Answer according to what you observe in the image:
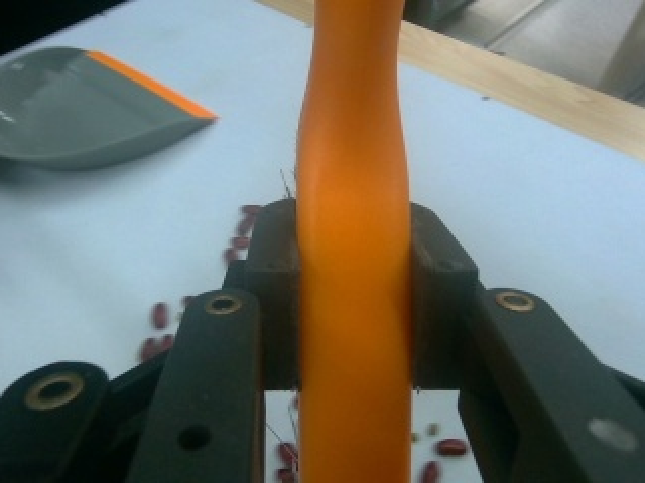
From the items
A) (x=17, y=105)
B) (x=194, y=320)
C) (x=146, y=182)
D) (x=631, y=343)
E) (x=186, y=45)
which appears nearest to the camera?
(x=194, y=320)

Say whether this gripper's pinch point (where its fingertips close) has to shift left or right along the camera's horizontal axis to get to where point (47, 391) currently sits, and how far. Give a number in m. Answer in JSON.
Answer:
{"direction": "left", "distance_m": 0.044}

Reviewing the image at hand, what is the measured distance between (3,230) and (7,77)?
0.16 m

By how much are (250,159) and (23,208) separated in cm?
16.6

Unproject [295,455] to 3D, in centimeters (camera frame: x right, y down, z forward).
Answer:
(-1.3, 10.1, 20.3)

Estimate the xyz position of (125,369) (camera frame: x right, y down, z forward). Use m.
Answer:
(-0.106, 0.069, 0.231)

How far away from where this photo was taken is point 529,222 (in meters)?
0.29

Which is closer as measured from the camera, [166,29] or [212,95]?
[212,95]

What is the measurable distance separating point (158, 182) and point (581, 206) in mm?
295

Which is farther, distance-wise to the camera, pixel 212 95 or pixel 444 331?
pixel 212 95

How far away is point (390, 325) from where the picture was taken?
0.262 feet

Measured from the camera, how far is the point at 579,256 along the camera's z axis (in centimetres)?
27.1

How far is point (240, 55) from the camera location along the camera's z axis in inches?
16.46

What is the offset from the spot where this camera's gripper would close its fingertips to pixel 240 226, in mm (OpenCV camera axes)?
(-60, -19, 177)

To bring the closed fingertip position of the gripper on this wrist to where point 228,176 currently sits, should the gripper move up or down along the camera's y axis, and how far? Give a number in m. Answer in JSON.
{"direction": "up", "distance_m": 0.057}

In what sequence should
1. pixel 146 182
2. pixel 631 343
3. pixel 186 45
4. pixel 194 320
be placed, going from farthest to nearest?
pixel 186 45 > pixel 146 182 > pixel 631 343 > pixel 194 320

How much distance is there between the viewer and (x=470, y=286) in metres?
0.08

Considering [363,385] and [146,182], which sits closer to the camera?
[363,385]

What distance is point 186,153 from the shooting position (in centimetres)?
33.5

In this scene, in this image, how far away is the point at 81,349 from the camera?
0.783 ft

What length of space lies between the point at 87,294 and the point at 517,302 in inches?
10.08

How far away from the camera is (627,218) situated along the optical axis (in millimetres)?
289

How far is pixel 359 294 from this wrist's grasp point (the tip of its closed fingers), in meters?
0.03

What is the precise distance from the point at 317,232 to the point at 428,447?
168 millimetres

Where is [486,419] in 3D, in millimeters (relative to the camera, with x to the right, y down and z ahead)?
(27, 29, 72)

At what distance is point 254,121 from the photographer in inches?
14.02

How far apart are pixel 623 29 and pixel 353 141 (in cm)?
226.0
